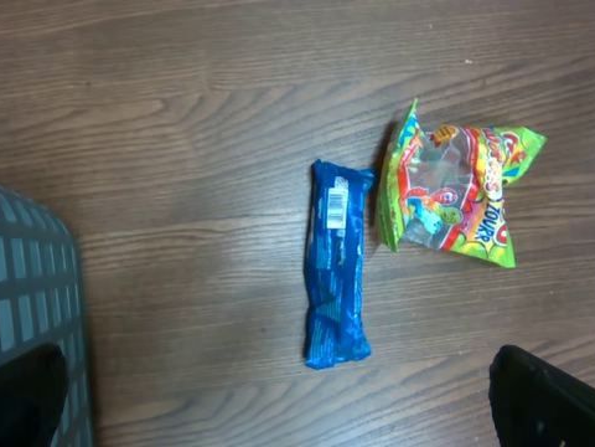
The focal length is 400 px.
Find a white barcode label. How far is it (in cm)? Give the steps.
Pixel: (336, 193)
Endpoints: (335, 229), (338, 188)
Apparent size = sqrt((338 - 335)^2 + (229 - 188)^2) = 41 px
Actual size: about 3.7 cm
Depth = focal length * actual size / apparent size = 400 * 3.7 / 41 = 36.1 cm
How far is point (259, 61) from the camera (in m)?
0.396
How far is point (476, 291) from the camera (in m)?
0.395
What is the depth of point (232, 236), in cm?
38.5
